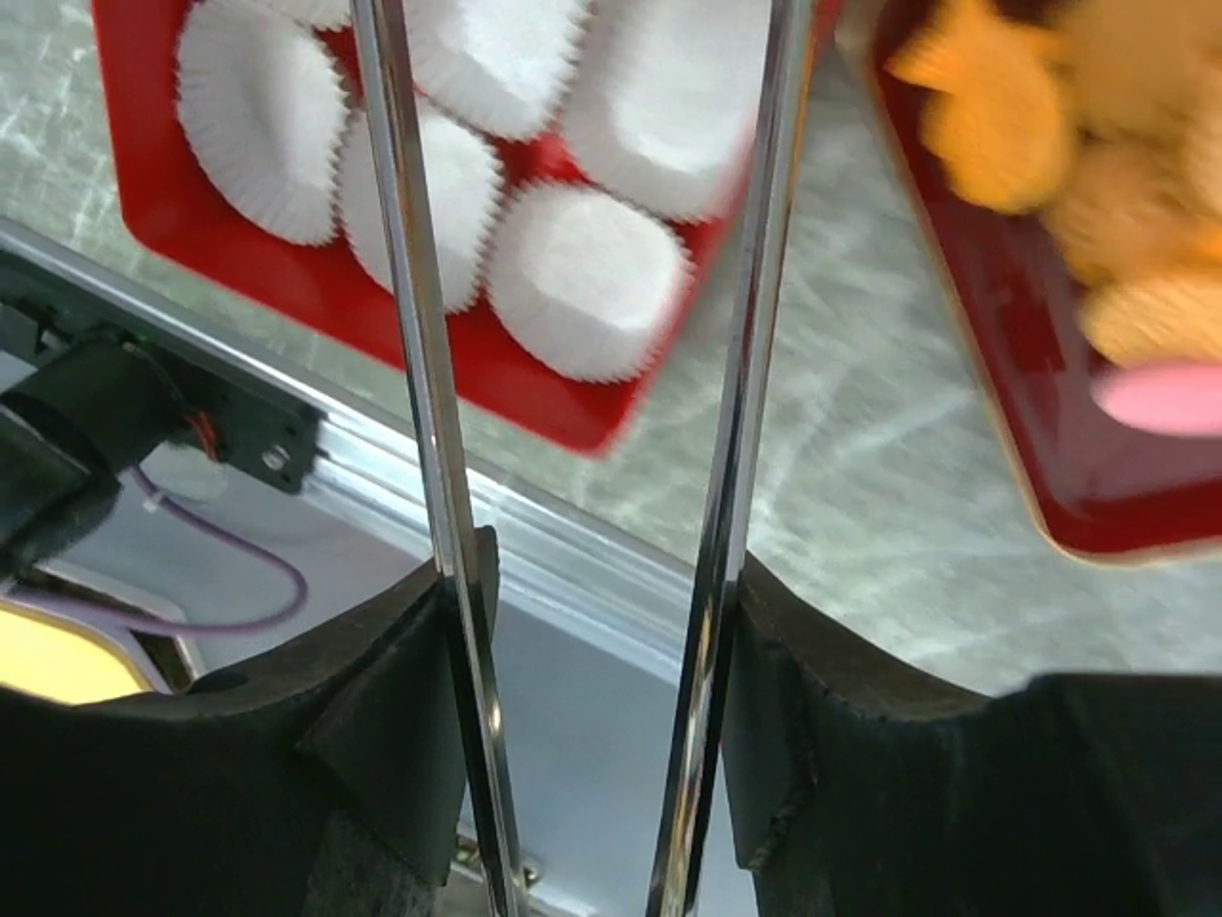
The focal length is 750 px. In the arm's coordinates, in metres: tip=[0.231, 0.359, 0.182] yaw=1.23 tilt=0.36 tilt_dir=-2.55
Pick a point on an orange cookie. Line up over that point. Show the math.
Orange cookie: pixel (1156, 316)
Spot straight below the gripper: (744, 236)
Gap right in the image: about 0.131 m
Gap up in the image: about -0.001 m
Image right, in the arm's axes = (cos(yaw), sin(yaw)) = (cos(1.23), sin(1.23)) = (0.334, 0.942)
Image up, in the arm's axes = (-sin(yaw), cos(yaw)) = (-0.942, 0.334)
Move = gap right * image right + gap up * image up = 0.131 * (0.334, 0.942) + (-0.001) * (-0.942, 0.334) = (0.045, 0.123) m
Goal = tip + move = (0.231, 0.359) + (0.045, 0.123) = (0.276, 0.482) m
Length of the move = sqrt(0.045^2 + 0.123^2) = 0.131 m
Lined up before the move (within 0.02 m)? 0.131 >= 0.02, so no
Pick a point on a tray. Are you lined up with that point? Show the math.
Tray: pixel (1117, 491)
Spot straight below the gripper: (744, 236)
Gap right in the image: about 0.156 m
Gap up in the image: about -0.087 m
Image right, in the arm's axes = (cos(yaw), sin(yaw)) = (cos(1.23), sin(1.23)) = (0.334, 0.942)
Image up, in the arm's axes = (-sin(yaw), cos(yaw)) = (-0.942, 0.334)
Move = gap right * image right + gap up * image up = 0.156 * (0.334, 0.942) + (-0.087) * (-0.942, 0.334) = (0.134, 0.118) m
Goal = tip + move = (0.231, 0.359) + (0.134, 0.118) = (0.365, 0.477) m
Length of the move = sqrt(0.134^2 + 0.118^2) = 0.179 m
Lined up (within 0.02 m)? 0.179 >= 0.02, so no
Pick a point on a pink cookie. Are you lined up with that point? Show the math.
Pink cookie: pixel (1173, 400)
Spot straight below the gripper: (744, 236)
Gap right in the image: about 0.148 m
Gap up in the image: about -0.031 m
Image right, in the arm's axes = (cos(yaw), sin(yaw)) = (cos(1.23), sin(1.23)) = (0.334, 0.942)
Image up, in the arm's axes = (-sin(yaw), cos(yaw)) = (-0.942, 0.334)
Move = gap right * image right + gap up * image up = 0.148 * (0.334, 0.942) + (-0.031) * (-0.942, 0.334) = (0.079, 0.129) m
Goal = tip + move = (0.231, 0.359) + (0.079, 0.129) = (0.310, 0.488) m
Length of the move = sqrt(0.079^2 + 0.129^2) = 0.151 m
Lined up (within 0.02 m)? 0.151 >= 0.02, so no
